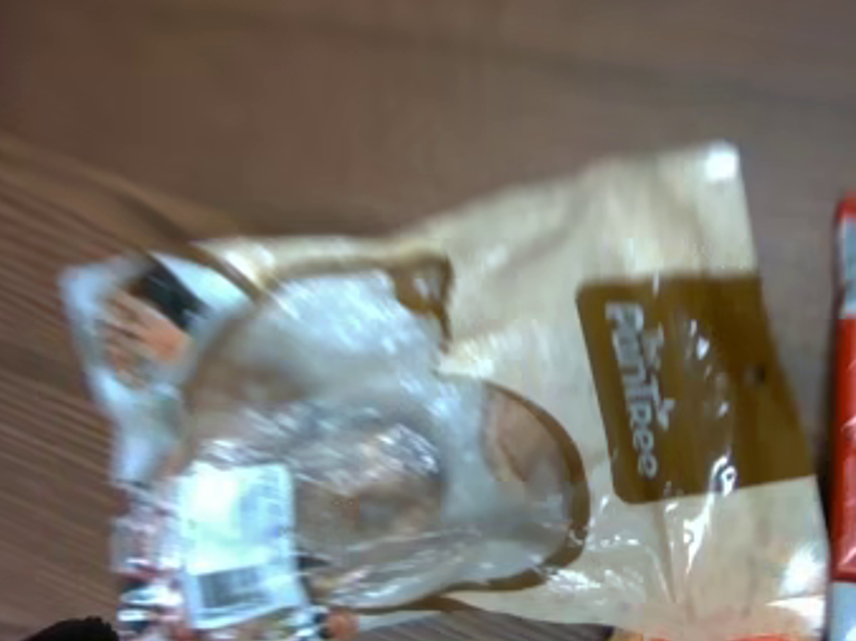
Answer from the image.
Could a parallel gripper set to 0.78 inches close around the white printed label @ x=244, y=583?
[A] No
[B] Yes
Answer:
A
Tell me the distance from the camera to the white printed label @ x=244, y=583.
[A] 71.2 inches
[B] 10.1 inches
[C] 19.4 inches
[D] 37.1 inches
Answer:
B
